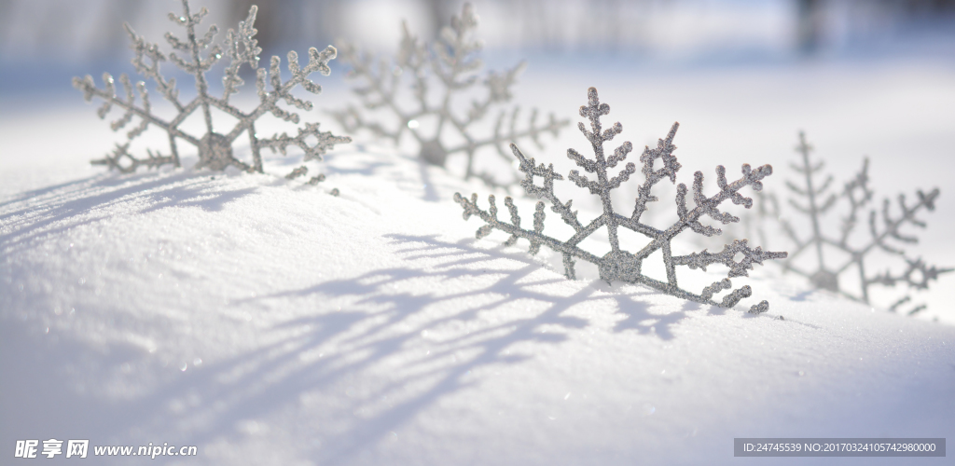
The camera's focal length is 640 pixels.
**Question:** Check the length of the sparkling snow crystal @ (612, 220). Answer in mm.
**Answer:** 93

